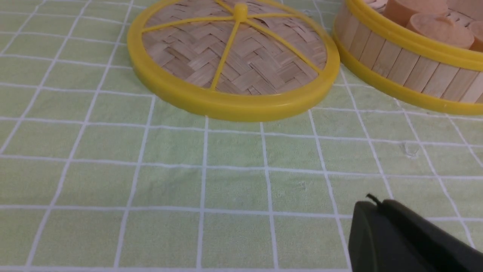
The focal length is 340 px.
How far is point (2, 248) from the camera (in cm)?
19.5
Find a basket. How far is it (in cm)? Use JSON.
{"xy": [421, 70], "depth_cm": 32.6}
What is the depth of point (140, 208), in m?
0.225
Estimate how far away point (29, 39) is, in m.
0.339
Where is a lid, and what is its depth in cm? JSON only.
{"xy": [242, 48], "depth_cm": 32.5}
